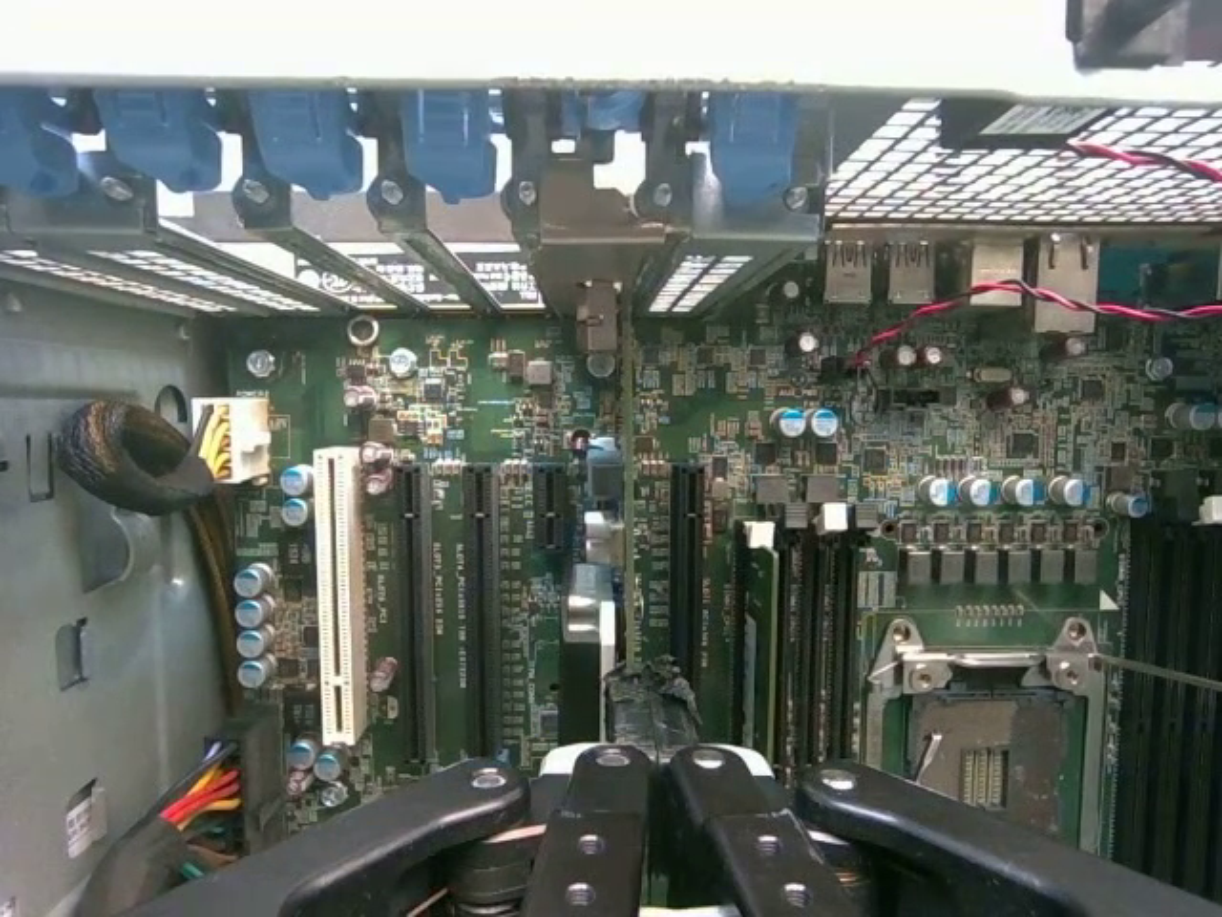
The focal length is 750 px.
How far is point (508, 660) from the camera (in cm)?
23.1
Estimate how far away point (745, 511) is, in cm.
22.9
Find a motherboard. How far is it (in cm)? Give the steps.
Position in the image: (863, 549)
Opposite edges: (238, 534), (1126, 562)
Apparent size = √((1126 - 238)² + (562 - 534)²) = 888 px
Actual size ≈ 27.4 cm
Distance from the camera = focal length × actual size / apparent size = 750 × 27.4 / 888 = 23.1 cm
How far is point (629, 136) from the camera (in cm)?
11.3
